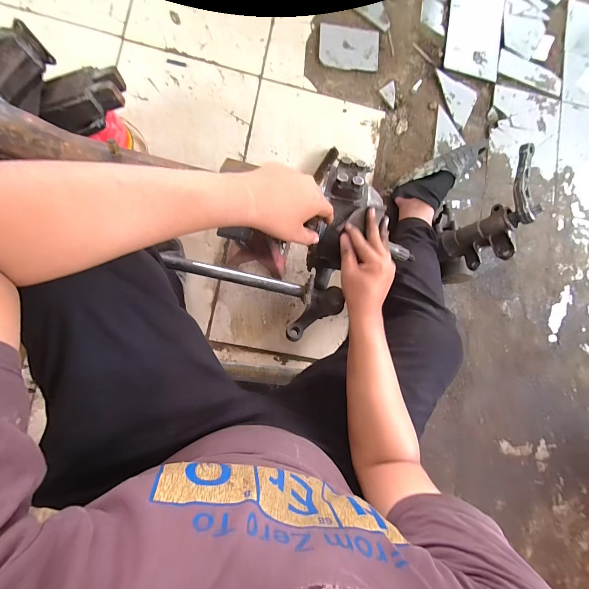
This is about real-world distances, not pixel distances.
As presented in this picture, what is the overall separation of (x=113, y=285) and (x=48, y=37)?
881 millimetres

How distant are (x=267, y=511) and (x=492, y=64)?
1262 millimetres

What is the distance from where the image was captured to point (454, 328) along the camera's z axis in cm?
58.1

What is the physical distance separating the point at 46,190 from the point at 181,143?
68.1 centimetres

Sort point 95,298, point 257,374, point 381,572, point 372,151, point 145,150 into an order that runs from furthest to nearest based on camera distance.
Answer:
point 372,151 → point 145,150 → point 257,374 → point 95,298 → point 381,572

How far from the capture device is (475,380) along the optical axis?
0.85 m

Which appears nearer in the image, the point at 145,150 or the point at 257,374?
the point at 257,374

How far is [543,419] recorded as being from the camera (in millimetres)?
857

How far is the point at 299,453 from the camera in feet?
1.23

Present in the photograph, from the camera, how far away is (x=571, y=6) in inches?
35.08

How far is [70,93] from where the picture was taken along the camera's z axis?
56.7 centimetres

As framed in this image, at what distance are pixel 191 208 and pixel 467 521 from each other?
0.44m

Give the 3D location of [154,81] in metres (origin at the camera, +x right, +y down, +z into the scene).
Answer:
(-0.379, -0.576, 0.770)

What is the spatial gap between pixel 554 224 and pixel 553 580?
103.0 cm

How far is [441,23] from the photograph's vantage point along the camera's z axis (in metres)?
0.87

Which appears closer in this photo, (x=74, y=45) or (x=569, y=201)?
(x=74, y=45)

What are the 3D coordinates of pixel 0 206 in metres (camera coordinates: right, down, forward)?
(-0.206, -0.062, 0.200)

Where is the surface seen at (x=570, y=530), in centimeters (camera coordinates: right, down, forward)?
(79.0, 67.7, 81.6)

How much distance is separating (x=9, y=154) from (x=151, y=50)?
0.55 meters

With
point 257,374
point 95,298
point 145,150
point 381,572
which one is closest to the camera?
point 381,572

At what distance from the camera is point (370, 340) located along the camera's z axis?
449 mm

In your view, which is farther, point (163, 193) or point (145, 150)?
point (145, 150)

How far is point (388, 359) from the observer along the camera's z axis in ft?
1.53
